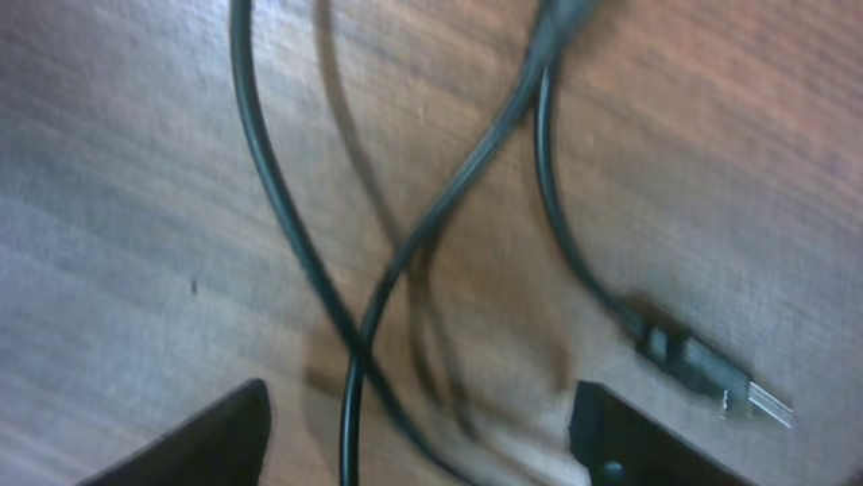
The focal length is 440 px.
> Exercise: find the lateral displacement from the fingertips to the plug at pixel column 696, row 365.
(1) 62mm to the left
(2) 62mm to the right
2
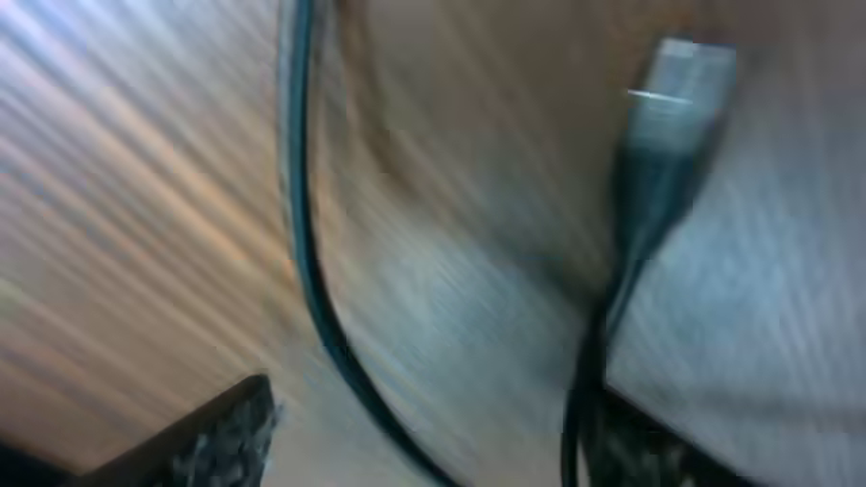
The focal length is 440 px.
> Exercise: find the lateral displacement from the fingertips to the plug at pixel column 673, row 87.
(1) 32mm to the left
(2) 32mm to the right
2
